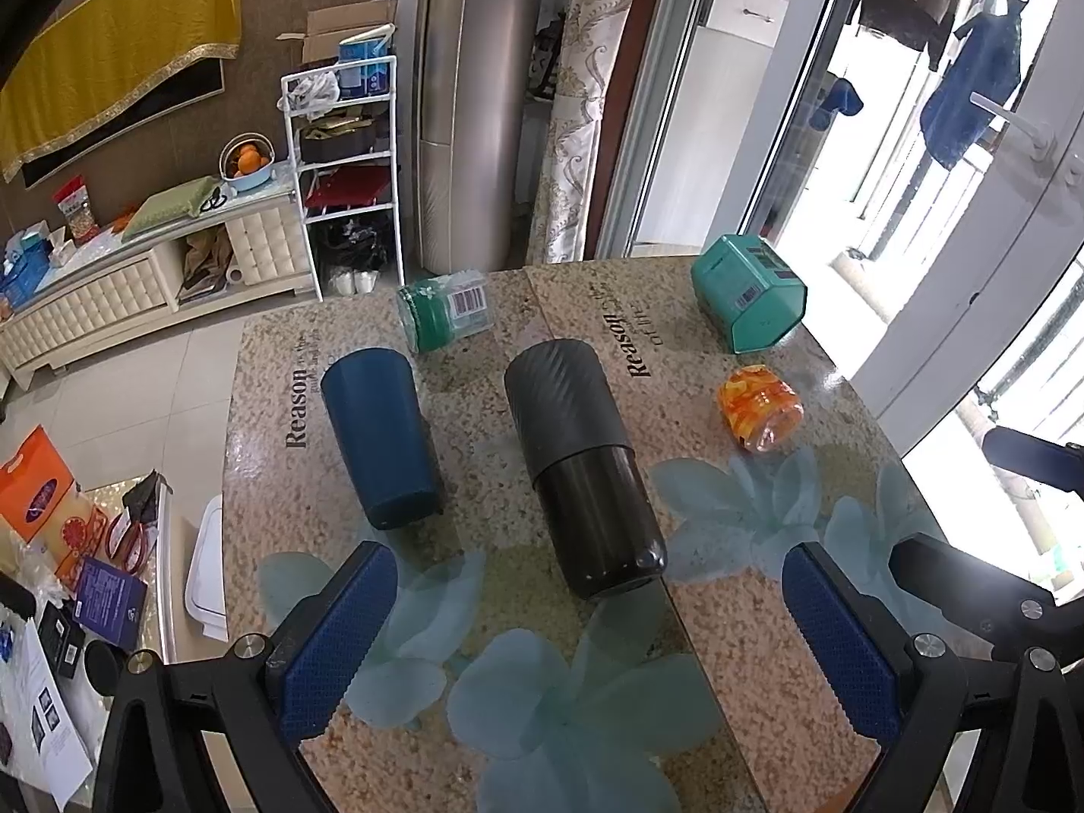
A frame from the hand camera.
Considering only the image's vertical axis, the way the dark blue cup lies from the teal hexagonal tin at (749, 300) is down.
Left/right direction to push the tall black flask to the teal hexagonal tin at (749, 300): right.
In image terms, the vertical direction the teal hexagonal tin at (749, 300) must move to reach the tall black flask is down.
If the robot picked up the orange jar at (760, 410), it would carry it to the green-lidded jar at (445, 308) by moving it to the left in the frame.
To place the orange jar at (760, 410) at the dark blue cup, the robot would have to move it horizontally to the left in the image.
